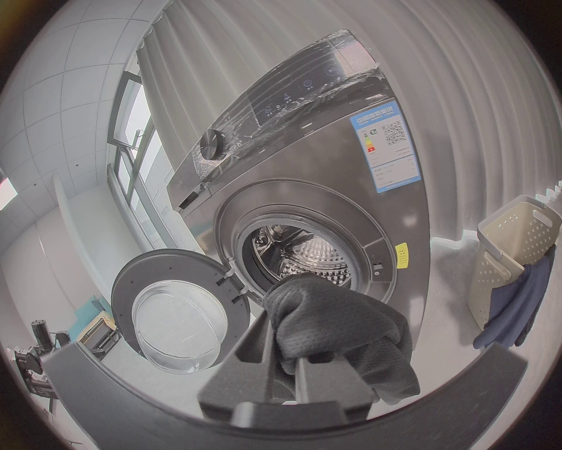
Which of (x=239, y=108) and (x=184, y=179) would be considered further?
(x=184, y=179)

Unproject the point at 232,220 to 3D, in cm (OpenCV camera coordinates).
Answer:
(-11.4, -0.9, 34.6)

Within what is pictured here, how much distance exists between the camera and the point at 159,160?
1507 mm

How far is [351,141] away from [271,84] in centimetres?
14.1

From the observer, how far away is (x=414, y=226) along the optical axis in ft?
0.602

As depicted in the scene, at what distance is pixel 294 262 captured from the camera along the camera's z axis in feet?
2.253

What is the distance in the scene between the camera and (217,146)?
0.777 ft

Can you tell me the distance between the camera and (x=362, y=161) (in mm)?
179

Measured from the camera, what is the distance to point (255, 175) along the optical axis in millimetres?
254

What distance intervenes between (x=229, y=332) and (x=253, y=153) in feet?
1.695

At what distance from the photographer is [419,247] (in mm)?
193

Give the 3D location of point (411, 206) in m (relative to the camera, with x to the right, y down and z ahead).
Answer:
(0.184, -0.025, 0.175)

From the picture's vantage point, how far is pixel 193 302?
1.150 ft

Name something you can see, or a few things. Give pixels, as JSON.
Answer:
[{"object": "dark blue garment", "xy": [521, 304]}]

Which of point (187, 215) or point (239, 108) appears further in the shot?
point (187, 215)

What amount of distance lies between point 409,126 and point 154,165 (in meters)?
2.452

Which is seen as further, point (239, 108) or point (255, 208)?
point (255, 208)

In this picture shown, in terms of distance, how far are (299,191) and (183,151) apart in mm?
1114
